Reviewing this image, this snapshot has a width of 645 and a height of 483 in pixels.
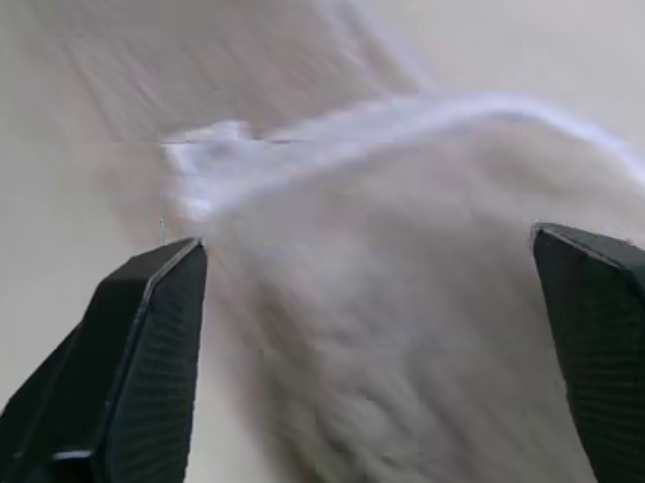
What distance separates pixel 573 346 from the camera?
0.09 meters

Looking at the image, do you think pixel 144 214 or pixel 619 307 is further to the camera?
pixel 144 214

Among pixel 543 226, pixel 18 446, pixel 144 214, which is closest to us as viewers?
pixel 18 446

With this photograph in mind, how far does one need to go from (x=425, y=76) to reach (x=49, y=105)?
0.397 feet

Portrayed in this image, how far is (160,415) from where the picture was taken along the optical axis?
0.241ft

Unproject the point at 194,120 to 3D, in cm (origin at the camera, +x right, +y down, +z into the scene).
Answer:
(-3.8, -3.7, 19.0)

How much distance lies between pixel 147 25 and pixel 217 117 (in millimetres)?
44

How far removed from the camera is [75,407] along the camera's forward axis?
6.2 cm

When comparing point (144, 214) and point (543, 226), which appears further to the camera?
point (144, 214)

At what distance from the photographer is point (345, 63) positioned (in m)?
0.21

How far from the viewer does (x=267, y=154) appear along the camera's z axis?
0.615ft

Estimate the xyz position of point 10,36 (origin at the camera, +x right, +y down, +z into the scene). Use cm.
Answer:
(-9.6, -6.4, 19.2)

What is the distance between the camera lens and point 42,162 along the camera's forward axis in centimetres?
17.4

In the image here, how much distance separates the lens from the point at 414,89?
0.696ft

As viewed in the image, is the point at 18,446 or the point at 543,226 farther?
the point at 543,226

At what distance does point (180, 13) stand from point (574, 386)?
174 millimetres

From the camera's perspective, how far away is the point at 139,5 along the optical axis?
0.682ft

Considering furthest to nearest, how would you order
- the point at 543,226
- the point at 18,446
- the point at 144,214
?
the point at 144,214, the point at 543,226, the point at 18,446

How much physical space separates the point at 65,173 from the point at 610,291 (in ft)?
0.47

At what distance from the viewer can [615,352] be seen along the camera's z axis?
78 mm

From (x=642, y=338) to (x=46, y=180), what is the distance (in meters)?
0.15

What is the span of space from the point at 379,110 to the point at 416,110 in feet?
0.04

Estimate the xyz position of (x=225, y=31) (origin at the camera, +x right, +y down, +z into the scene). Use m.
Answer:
(-0.032, -0.070, 0.210)
